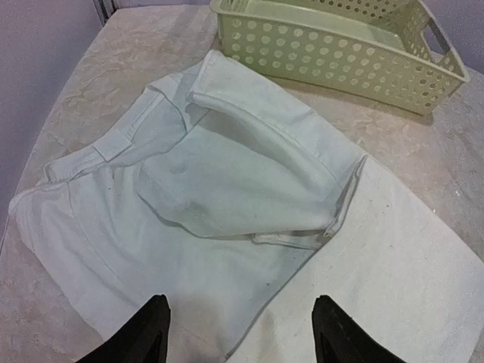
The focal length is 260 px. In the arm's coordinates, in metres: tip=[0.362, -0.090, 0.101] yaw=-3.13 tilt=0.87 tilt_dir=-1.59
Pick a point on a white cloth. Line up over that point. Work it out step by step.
White cloth: pixel (115, 247)
Spot straight below the gripper: (235, 300)
Offset right in the picture ≈ -0.097 m
Offset up in the picture ≈ 0.034 m
Picture right, in the arm's axes = (cos(yaw), sin(yaw)) = (cos(-3.13), sin(-3.13)) = (-1.000, -0.012)
Picture up, in the arm's axes = (-sin(yaw), cos(yaw)) = (0.012, -1.000)
Move = offset right * picture right + offset up * picture up = -0.097 * (-1.000, -0.012) + 0.034 * (0.012, -1.000) = (0.097, -0.033) m
Goal = tip + move = (0.362, -0.090) + (0.097, -0.033) = (0.459, -0.123) m
Length of the move = sqrt(0.097^2 + (-0.033)^2) = 0.102 m
Lined up to begin with (within 0.02 m)? 0.102 >= 0.02, so no
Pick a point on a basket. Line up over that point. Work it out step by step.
Basket: pixel (364, 48)
Spot straight below the gripper: (235, 300)
Offset right in the picture ≈ 0.118 m
Offset up in the picture ≈ 0.210 m
Picture right, in the arm's axes = (cos(yaw), sin(yaw)) = (cos(-3.13), sin(-3.13)) = (-1.000, -0.012)
Picture up, in the arm's axes = (-sin(yaw), cos(yaw)) = (0.012, -1.000)
Move = offset right * picture right + offset up * picture up = 0.118 * (-1.000, -0.012) + 0.210 * (0.012, -1.000) = (-0.115, -0.211) m
Goal = tip + move = (0.362, -0.090) + (-0.115, -0.211) = (0.247, -0.301) m
Length of the move = sqrt((-0.115)^2 + (-0.211)^2) = 0.240 m
Lined up to begin with (within 0.02 m)? 0.240 >= 0.02, so no
